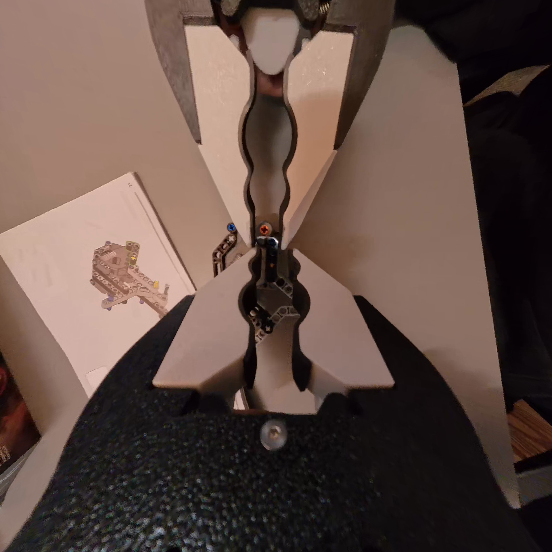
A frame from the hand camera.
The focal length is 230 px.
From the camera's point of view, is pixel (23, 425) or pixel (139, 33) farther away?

Pixel (23, 425)

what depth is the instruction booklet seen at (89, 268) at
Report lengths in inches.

7.7 in

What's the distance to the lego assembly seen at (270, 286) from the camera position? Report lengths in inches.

6.9 in

